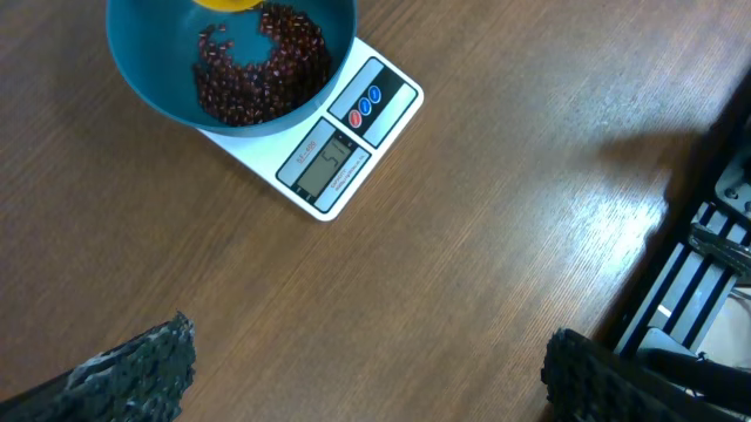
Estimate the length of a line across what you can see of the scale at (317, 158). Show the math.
True size ≈ 15.2 cm
Opposite edges: (264, 180), (367, 46)
Apparent size = sqrt((367 - 264)^2 + (180 - 46)^2) = 169 px
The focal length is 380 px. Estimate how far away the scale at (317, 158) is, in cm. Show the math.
Depth = focal length * true size / apparent size = 380 * 15.2 / 169 = 34.2 cm
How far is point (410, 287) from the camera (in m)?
0.337
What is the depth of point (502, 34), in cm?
37.8
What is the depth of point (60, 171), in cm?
33.6
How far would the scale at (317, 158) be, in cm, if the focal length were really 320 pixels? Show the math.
Depth = focal length * true size / apparent size = 320 * 15.2 / 169 = 28.8 cm
